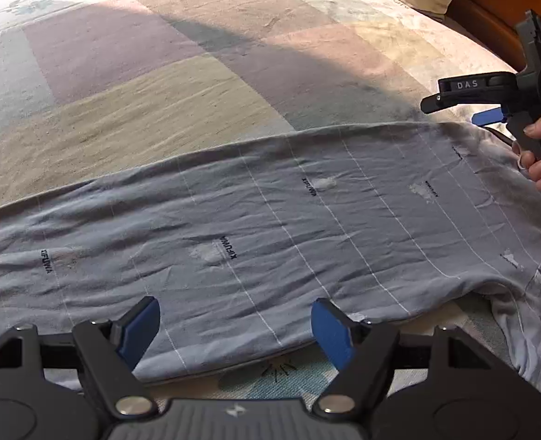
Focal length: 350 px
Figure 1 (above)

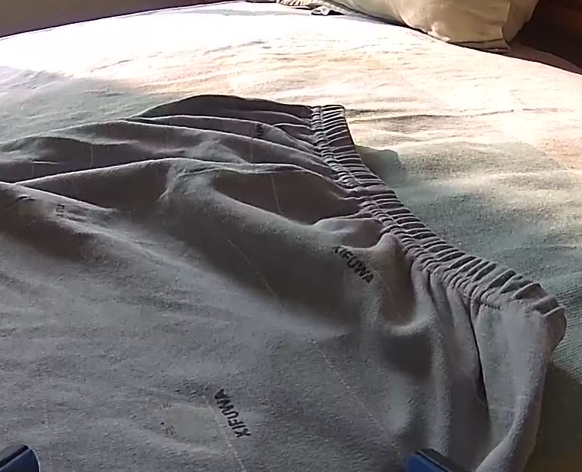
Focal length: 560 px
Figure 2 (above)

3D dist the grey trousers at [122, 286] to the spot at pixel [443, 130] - 27 cm
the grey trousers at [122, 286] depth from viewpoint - 22 cm
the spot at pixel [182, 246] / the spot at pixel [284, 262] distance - 6 cm
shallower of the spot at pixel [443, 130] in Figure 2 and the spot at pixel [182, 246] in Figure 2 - the spot at pixel [182, 246] in Figure 2
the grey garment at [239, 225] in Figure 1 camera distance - 24 cm
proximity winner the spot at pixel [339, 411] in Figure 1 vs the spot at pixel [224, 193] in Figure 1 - the spot at pixel [339, 411] in Figure 1
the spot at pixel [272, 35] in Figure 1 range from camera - 40 cm
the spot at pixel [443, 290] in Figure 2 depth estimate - 20 cm
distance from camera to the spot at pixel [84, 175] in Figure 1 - 23 cm
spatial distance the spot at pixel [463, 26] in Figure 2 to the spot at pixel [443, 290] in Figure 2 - 64 cm
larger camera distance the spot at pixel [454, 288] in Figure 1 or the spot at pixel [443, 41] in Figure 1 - the spot at pixel [443, 41] in Figure 1
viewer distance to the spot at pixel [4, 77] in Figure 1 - 27 cm
